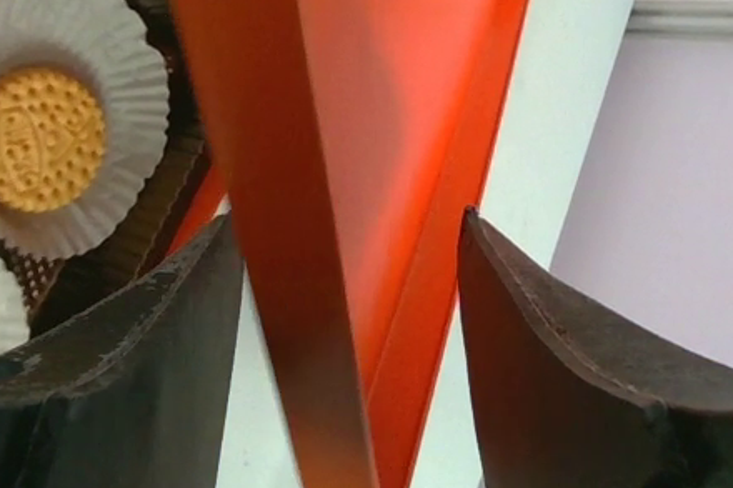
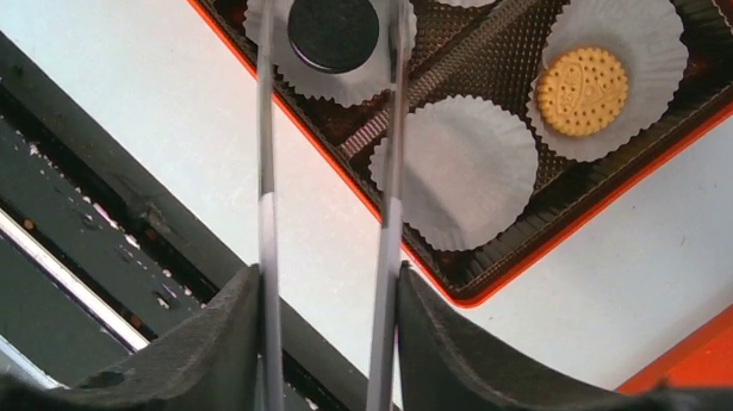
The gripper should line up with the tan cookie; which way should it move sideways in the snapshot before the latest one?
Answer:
left
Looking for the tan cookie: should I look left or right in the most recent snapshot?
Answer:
right
